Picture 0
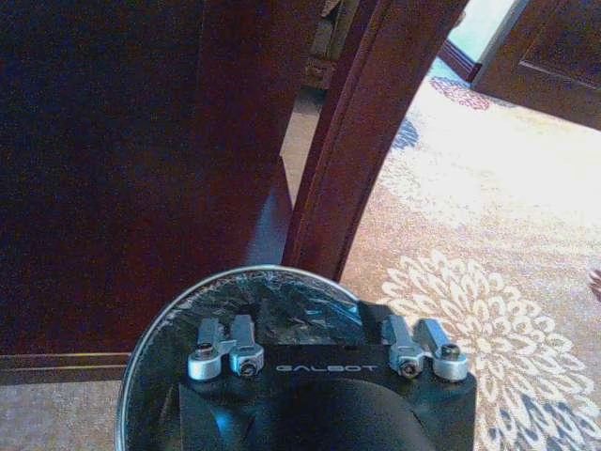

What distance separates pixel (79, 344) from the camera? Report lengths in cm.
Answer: 43.3
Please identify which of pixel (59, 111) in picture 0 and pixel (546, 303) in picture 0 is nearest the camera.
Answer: pixel (59, 111) in picture 0
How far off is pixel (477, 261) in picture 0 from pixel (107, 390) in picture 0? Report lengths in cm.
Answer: 77.2
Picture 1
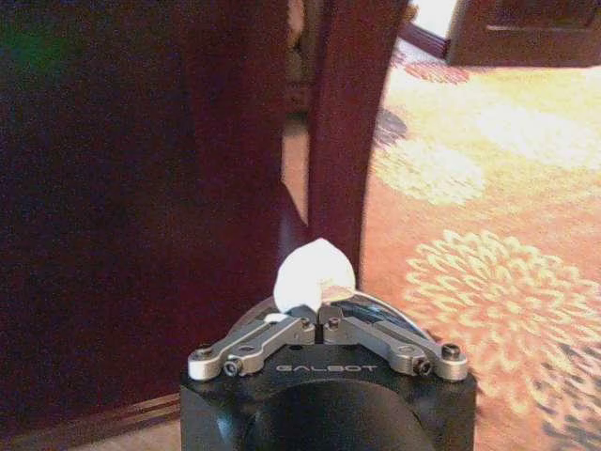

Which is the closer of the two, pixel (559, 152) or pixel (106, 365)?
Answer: pixel (106, 365)
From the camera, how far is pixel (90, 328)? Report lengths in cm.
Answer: 57.3
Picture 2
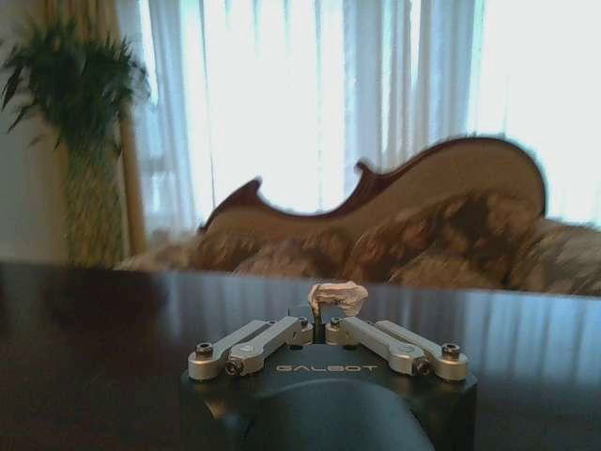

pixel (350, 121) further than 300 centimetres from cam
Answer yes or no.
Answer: No
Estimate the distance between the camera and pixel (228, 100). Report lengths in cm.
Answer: 251.7
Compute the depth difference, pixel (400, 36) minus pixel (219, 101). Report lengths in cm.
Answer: -33.1
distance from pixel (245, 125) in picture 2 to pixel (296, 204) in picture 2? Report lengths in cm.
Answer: 65.2
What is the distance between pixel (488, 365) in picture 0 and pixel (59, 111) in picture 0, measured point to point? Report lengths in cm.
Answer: 86.0
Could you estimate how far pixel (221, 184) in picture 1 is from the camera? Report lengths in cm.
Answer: 77.1
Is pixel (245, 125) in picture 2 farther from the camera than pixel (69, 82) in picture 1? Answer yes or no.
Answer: Yes
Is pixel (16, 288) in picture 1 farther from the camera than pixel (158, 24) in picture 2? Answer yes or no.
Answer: No
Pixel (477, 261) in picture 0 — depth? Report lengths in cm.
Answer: 84.5
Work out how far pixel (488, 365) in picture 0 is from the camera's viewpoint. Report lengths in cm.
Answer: 64.9
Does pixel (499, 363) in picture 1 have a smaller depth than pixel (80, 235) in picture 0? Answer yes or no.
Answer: No
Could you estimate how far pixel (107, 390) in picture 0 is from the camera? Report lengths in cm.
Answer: 46.6
